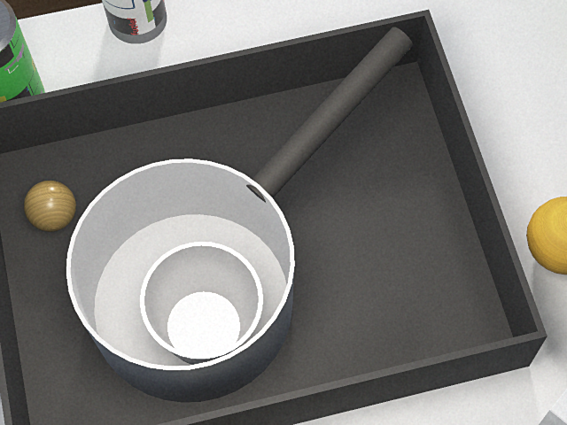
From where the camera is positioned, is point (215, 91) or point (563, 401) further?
point (215, 91)

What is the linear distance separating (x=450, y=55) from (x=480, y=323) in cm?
25.8

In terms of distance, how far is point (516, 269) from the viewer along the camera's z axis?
86.6 cm

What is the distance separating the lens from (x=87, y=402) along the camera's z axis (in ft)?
2.960

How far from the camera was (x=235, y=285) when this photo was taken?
89.0 cm

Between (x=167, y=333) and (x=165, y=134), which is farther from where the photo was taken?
(x=165, y=134)

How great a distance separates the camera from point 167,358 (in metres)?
0.912

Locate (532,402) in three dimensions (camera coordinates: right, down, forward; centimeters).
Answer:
(19.7, 15.0, 89.9)

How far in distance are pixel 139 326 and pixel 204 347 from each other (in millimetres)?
60

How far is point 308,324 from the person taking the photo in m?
0.926

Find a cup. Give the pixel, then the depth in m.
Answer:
(201, 301), 0.916 m

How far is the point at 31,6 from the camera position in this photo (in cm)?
157.1

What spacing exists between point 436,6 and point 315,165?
20.1 cm

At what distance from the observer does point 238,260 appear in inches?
33.80

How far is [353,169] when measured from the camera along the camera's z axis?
98.5cm

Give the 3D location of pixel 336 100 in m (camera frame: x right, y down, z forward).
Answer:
(0.041, -0.087, 0.886)

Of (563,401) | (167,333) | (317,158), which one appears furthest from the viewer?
(317,158)

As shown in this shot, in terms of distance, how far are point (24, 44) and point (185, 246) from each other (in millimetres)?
233
